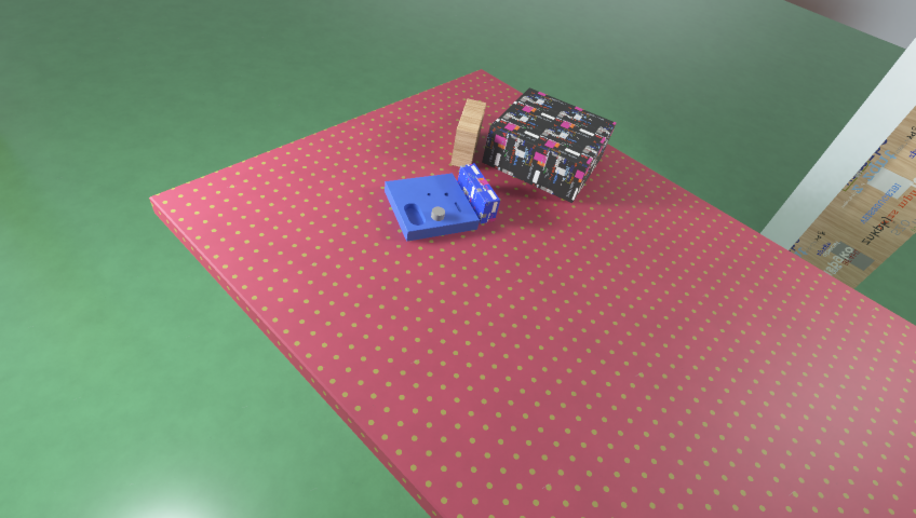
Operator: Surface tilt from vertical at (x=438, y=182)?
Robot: 90 degrees
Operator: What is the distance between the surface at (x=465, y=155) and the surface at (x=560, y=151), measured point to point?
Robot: 14cm
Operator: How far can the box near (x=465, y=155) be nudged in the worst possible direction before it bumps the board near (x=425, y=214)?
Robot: 4cm
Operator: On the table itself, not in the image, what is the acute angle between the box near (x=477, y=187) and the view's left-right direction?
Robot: 66 degrees
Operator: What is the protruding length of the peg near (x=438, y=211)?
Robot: 1cm
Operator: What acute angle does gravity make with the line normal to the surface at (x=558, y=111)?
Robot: 0 degrees
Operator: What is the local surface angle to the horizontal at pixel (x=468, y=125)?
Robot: 2 degrees
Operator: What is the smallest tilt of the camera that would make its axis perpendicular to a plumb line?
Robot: 46 degrees
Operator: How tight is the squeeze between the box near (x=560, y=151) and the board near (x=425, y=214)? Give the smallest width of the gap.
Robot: 7cm
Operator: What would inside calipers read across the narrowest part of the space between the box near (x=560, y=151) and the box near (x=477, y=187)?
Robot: 6cm
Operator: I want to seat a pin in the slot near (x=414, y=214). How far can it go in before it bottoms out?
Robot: 1cm
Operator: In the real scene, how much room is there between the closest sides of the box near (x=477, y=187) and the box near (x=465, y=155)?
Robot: 4cm
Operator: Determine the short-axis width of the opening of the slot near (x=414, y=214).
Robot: 2cm
